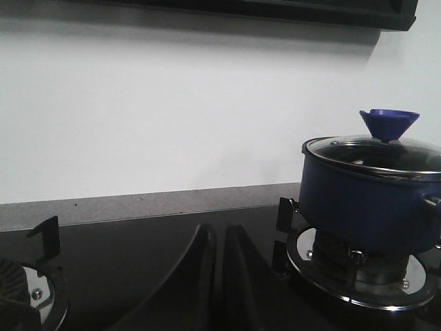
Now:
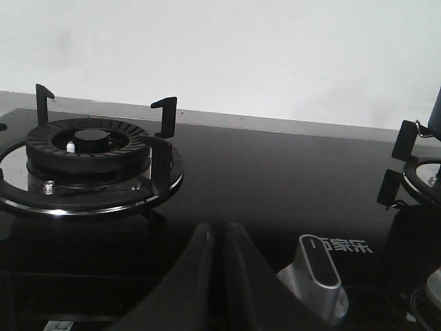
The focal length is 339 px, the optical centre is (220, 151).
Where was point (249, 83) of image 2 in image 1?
[144, 163]
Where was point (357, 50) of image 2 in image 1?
[239, 121]
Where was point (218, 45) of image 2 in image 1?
[106, 132]
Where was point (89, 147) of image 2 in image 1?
out of view
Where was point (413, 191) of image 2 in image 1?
[294, 268]
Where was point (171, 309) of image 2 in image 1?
on the gripper
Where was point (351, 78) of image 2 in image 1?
[239, 145]
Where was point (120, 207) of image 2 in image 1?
out of view
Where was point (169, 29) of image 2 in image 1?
[49, 123]
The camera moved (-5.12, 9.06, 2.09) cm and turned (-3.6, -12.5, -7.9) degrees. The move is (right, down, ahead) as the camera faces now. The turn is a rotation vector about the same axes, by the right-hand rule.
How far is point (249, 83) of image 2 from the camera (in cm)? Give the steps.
In image 1: (144, 163)
Lens distortion: small
With the camera's turn undone = (144, 163) rotated by (3.6, 12.5, 7.9) degrees = (220, 136)
Disparity in y = 136 - 83 = 53 px
Pixels from centre = 136 - 151 = -15 px
Depth = (focal length · move down - pixels from centre · move ahead) / disparity = (339 · 9.06 - (-15) · 2.09) / 53 = (3071.34 - (-31.35)) / 53 = 3102.69 / 53 = 58.5 cm
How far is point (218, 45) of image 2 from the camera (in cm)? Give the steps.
In image 1: (106, 132)
Lens distortion: small
With the camera's turn undone = (106, 132) rotated by (3.6, 12.5, 7.9) degrees = (188, 102)
Disparity in y = 102 - 45 = 57 px
Pixels from centre = 102 - 151 = -49 px
Depth = (focal length · move down - pixels from centre · move ahead) / disparity = (339 · 9.06 - (-49) · 2.09) / 57 = (3071.34 - (-102.41)) / 57 = 3173.75 / 57 = 55.7 cm
